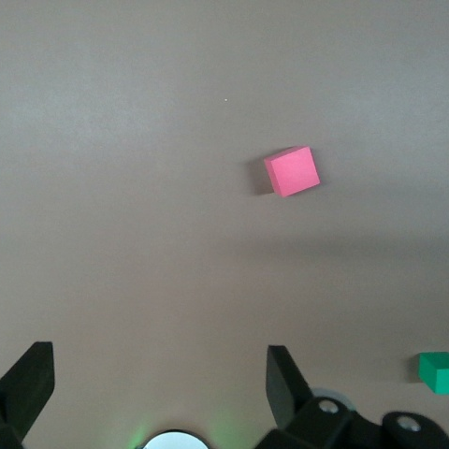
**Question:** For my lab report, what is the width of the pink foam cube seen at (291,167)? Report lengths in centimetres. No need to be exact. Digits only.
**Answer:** 7

